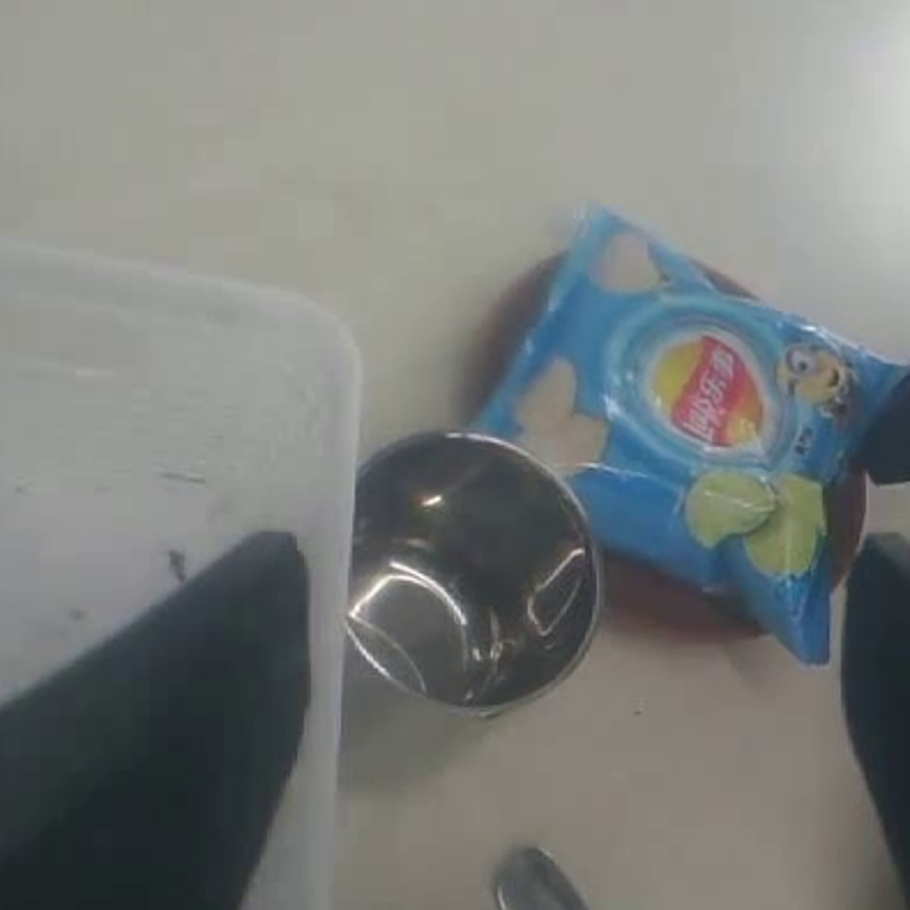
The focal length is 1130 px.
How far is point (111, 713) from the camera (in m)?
0.079
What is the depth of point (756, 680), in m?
0.368
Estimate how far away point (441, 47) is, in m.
0.462
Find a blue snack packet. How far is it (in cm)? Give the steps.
Location: (696, 413)
Opposite edges: (526, 339), (821, 497)
Span in the image = √((821 - 526)² + (497 - 339)²) = 335 px
Physical span ≈ 11.1 cm
Depth = focal length × physical span / span in the image = 1130 × 11.1 / 335 = 37.4 cm
